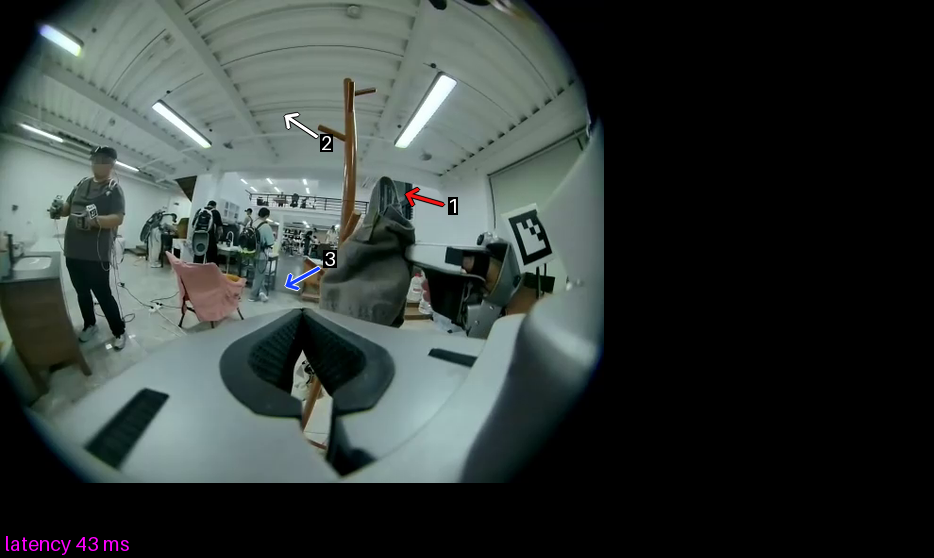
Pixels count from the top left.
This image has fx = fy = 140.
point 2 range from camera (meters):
2.10
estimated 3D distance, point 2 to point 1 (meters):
4.70
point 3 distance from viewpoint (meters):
3.28
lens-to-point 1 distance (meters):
4.35
